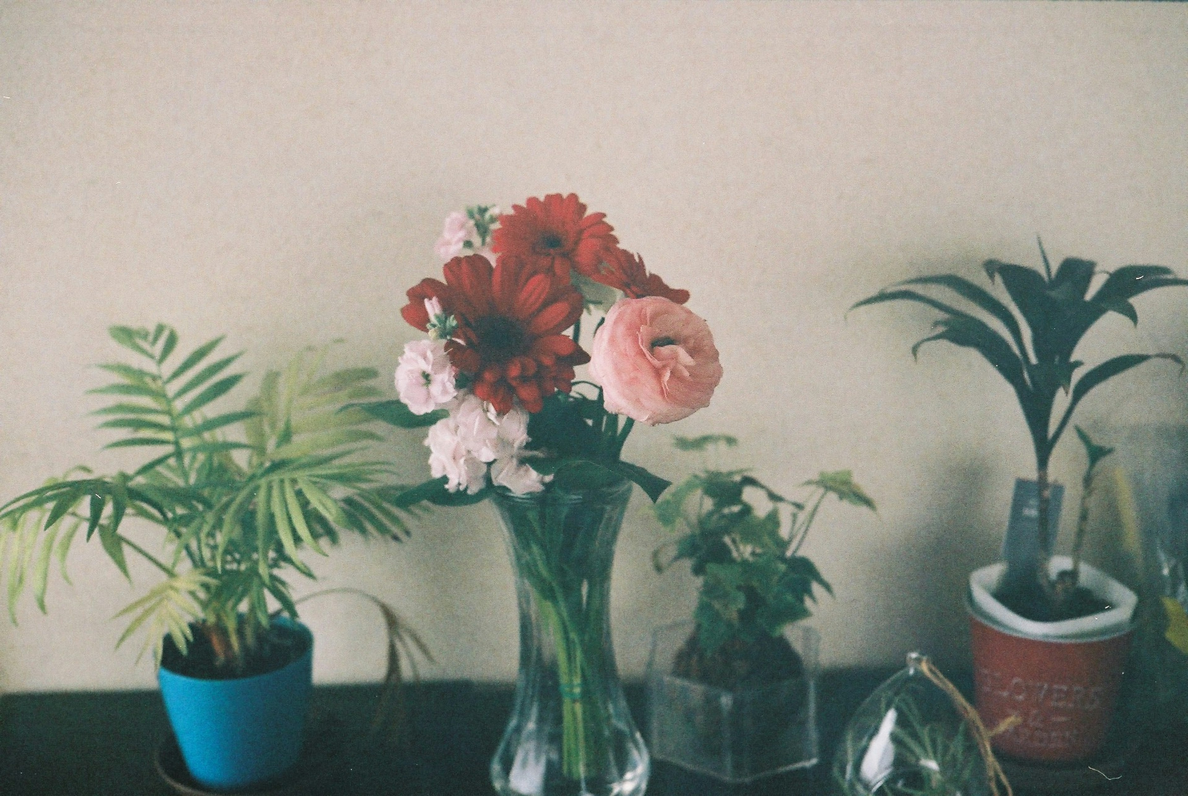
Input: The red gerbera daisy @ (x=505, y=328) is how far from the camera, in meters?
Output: roughly 0.534 m
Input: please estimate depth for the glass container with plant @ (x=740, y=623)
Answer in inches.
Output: roughly 25.7 in
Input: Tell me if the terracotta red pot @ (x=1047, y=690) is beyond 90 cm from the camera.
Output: nope
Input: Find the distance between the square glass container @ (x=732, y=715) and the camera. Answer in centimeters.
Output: roughly 64.5 cm
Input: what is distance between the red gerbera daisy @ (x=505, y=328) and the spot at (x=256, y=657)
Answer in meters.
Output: roughly 0.281 m
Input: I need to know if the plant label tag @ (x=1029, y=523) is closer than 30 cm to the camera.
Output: nope
